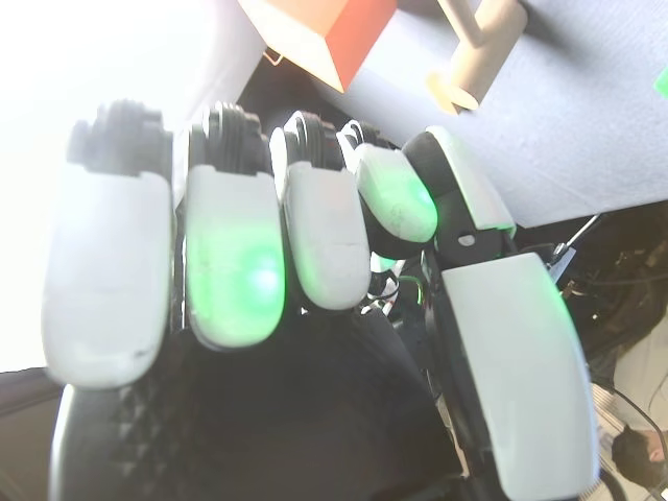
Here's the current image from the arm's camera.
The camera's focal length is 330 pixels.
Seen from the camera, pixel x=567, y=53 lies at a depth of 9.2 in.
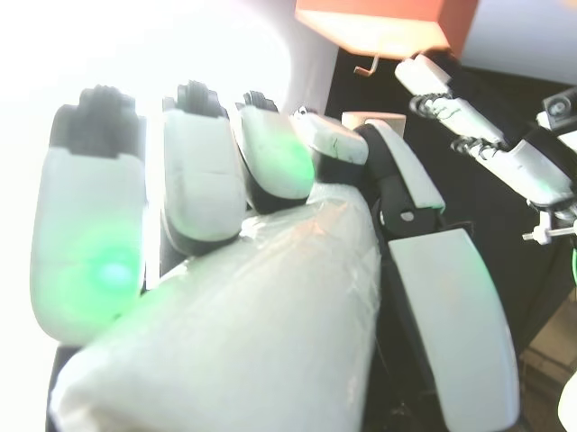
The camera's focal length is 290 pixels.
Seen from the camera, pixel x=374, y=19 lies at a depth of 6.5 in.
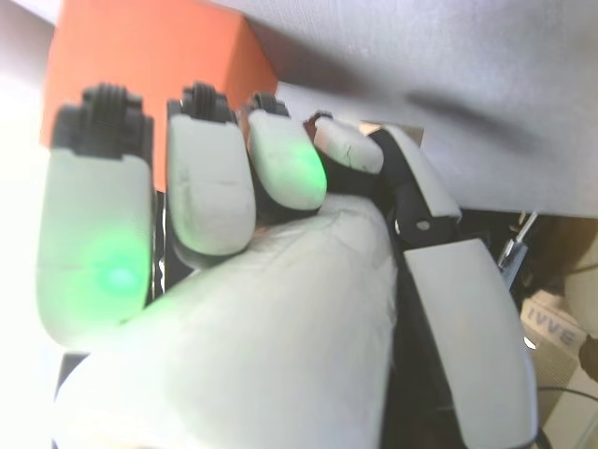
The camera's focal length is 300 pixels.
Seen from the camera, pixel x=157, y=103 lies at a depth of 6.0 in.
